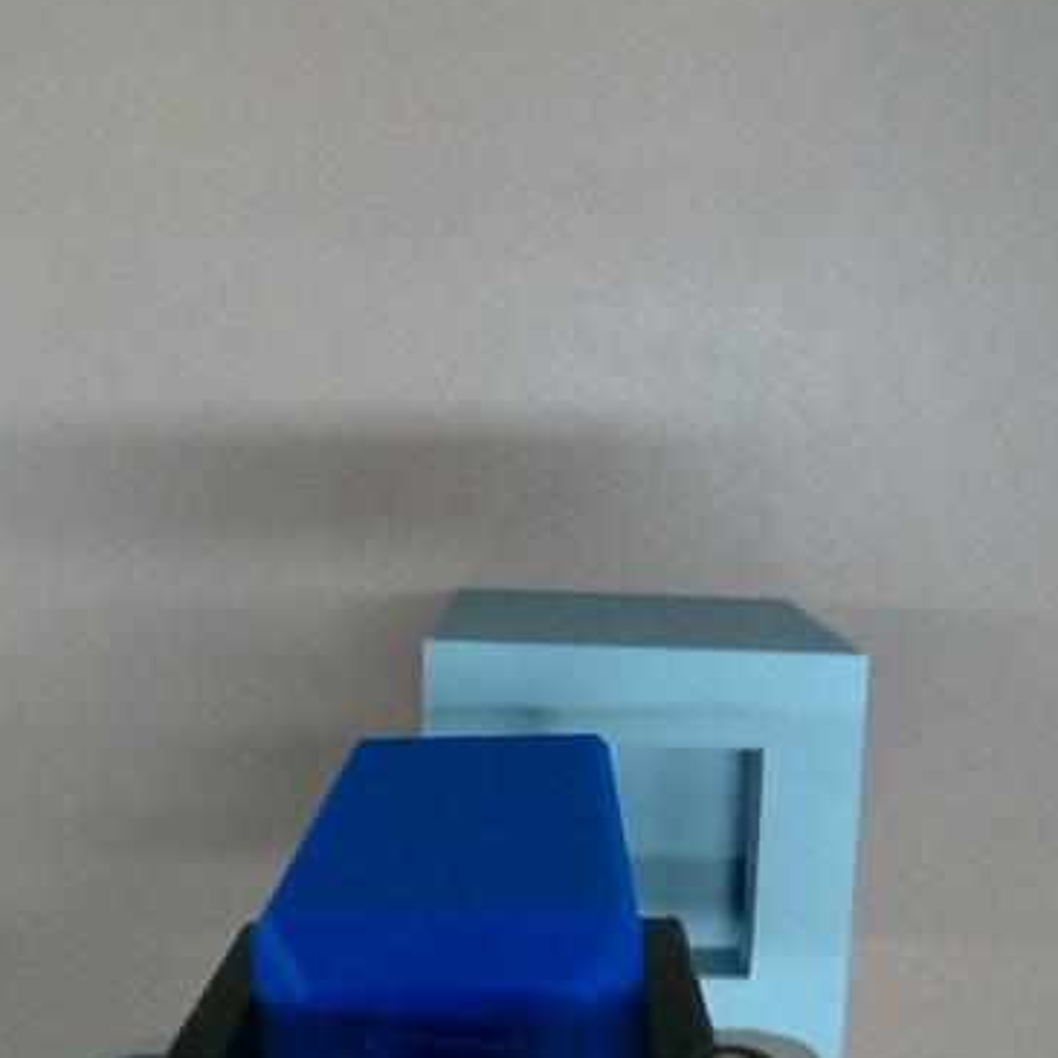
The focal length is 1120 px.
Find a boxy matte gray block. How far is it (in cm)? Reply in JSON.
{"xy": [731, 705], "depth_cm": 22.7}
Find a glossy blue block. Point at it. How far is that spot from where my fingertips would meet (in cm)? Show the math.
Where the fingertips would meet: at (470, 948), depth ≈ 15.5 cm
Glossy blue block: at (447, 946), depth ≈ 12.6 cm
Ahead = object depth - fingertip depth = 12.6 - 15.5 = -2.9 cm
Right of the fingertips ≈ -0.1 cm
Down from the fingertips ≈ -1.0 cm
Straight-line distance = √(ahead² + right² + down²) = √((-2.9)² + (-0.1)² + (-1.0)²) = 3.1 cm
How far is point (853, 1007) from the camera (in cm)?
31.2
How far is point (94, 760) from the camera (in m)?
0.31
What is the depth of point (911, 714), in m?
0.30
